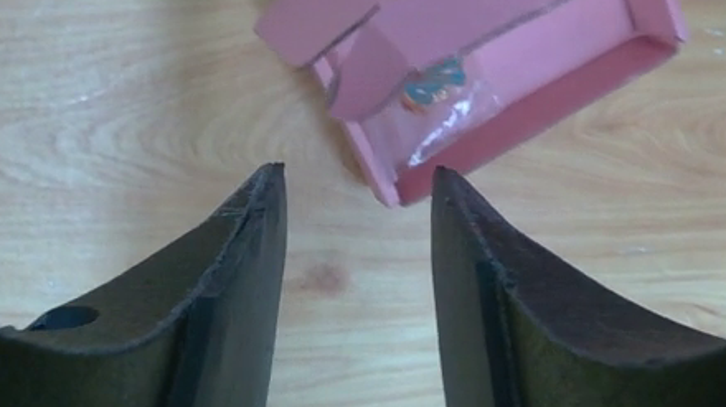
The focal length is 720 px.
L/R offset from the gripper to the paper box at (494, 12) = Right by 1.0 inches.
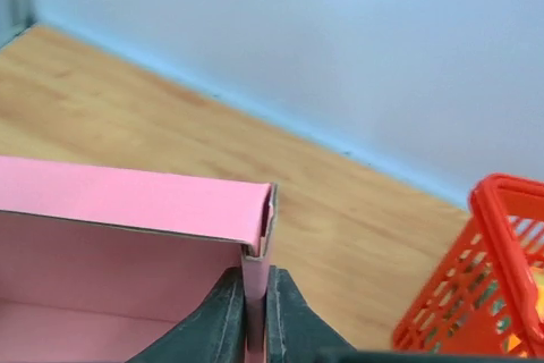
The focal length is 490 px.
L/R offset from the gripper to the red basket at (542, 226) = Right by 10.7 inches.
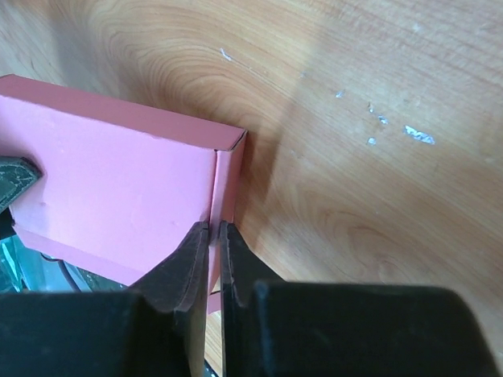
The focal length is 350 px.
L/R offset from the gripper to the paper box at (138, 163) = Left by 1.0 inches.
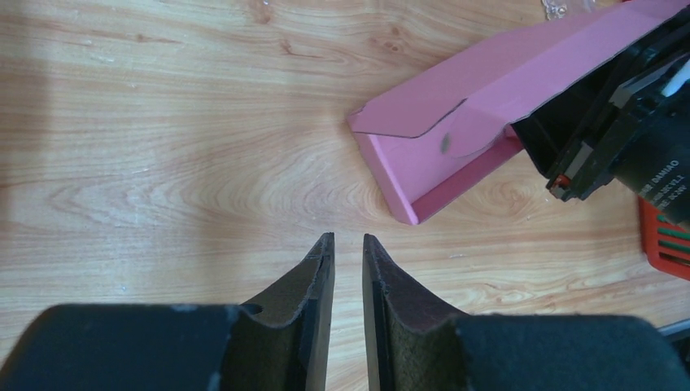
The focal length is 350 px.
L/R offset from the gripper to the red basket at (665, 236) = Right by 12.9 inches.
